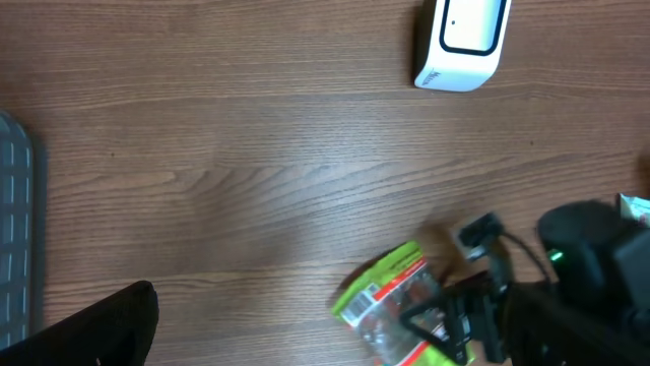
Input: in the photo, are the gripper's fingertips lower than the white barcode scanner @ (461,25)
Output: yes
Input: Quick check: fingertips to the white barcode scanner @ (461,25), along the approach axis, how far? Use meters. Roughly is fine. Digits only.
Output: 0.35
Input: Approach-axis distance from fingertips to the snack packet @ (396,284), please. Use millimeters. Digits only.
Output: 217
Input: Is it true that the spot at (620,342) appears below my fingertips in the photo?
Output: yes
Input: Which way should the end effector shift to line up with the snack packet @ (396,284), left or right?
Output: right
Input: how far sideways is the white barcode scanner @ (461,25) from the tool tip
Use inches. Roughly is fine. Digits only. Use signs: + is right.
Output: 6
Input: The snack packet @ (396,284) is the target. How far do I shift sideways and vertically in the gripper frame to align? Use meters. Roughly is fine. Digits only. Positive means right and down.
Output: [0.08, 0.20]
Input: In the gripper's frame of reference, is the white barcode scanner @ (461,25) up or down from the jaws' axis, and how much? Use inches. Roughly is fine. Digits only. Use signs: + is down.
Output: -3
